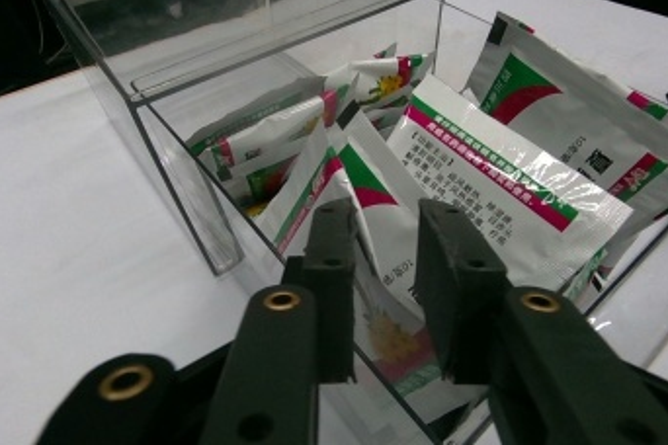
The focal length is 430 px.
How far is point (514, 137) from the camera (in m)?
0.124
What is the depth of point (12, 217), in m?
0.260
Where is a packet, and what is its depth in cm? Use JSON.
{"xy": [545, 215], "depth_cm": 11.9}
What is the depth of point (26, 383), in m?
0.192
